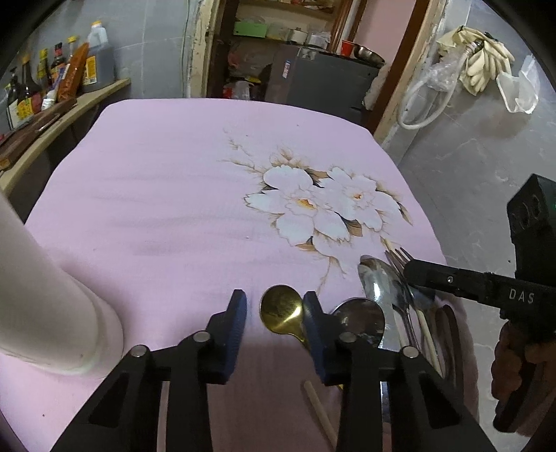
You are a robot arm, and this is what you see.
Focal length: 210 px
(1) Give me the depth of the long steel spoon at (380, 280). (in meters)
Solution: That's 0.15 m.
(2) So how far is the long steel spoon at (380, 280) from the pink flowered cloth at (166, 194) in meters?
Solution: Straight line: 0.18 m.
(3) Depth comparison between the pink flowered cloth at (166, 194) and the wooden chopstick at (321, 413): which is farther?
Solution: That's the pink flowered cloth.
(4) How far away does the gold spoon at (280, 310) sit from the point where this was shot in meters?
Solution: It's roughly 0.12 m from the lens.
